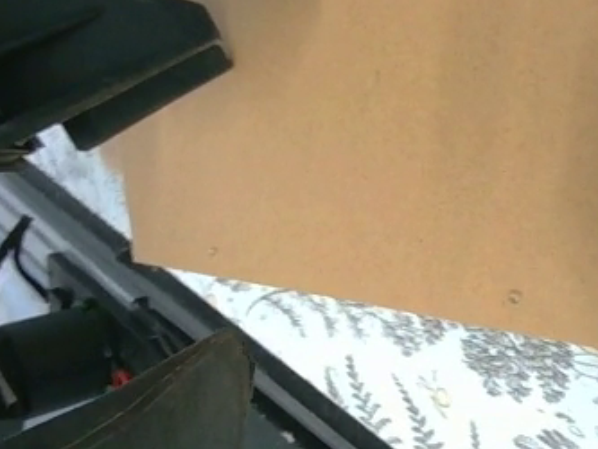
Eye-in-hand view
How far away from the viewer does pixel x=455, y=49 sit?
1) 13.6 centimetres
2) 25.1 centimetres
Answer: 2)
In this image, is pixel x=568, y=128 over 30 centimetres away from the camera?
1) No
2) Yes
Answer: 1)
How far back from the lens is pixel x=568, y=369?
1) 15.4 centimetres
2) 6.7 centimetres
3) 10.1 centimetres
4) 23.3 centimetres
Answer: 4)
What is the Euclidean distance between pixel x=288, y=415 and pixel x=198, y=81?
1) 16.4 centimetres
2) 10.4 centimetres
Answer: 1)
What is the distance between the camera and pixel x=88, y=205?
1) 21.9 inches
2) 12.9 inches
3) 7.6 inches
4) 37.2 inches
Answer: 1)
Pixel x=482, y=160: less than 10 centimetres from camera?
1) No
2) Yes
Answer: 1)
